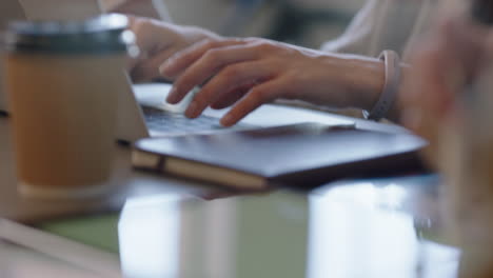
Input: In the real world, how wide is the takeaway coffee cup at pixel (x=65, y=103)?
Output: 7.4 cm
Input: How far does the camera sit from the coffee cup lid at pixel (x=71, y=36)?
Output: 80.0 cm
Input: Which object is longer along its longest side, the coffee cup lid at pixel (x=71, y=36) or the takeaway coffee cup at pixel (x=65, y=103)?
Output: The takeaway coffee cup
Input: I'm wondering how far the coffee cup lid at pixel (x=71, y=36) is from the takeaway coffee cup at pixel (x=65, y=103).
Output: 4.7 cm
